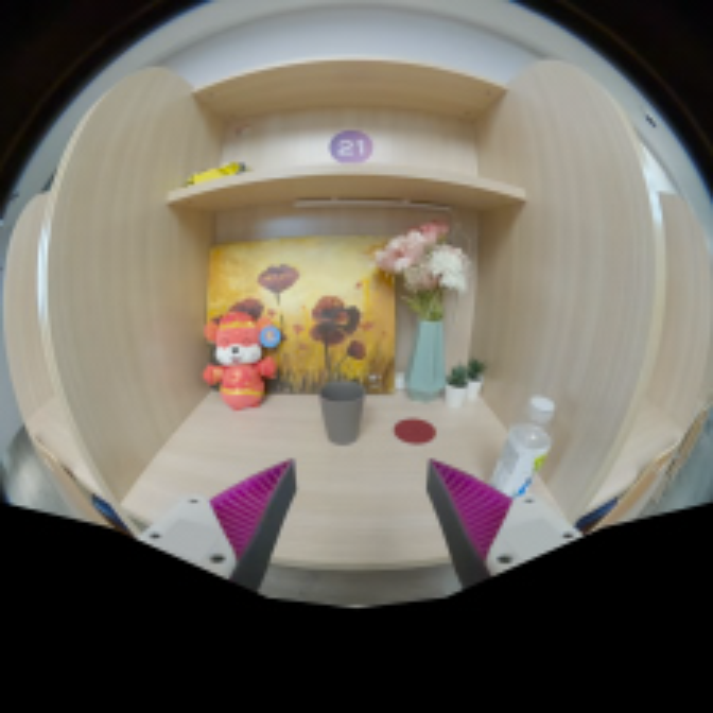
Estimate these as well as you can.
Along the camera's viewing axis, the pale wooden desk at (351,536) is 326 millimeters out.
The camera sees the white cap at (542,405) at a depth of 301 millimeters.
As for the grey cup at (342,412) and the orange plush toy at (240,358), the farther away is the orange plush toy.
